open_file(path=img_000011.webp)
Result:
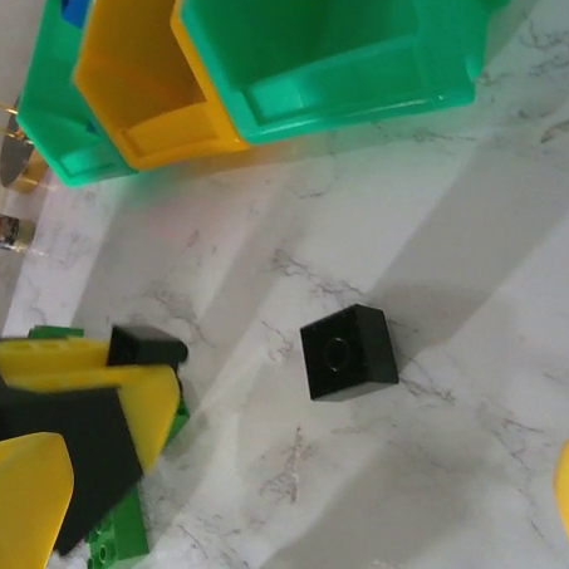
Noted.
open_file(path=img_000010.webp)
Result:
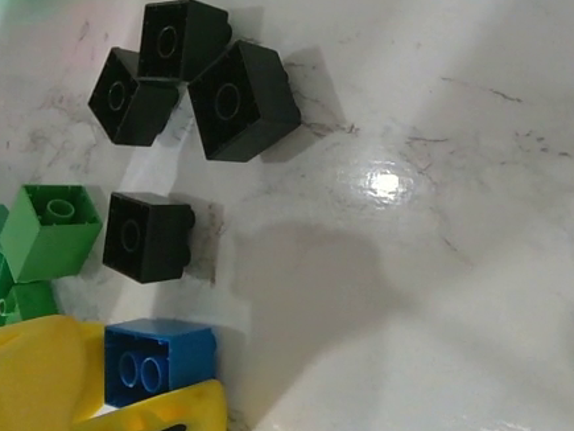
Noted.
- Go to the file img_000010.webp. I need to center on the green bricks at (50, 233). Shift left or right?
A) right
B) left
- B)
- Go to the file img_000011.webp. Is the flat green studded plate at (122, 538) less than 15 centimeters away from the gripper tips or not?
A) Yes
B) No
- B)
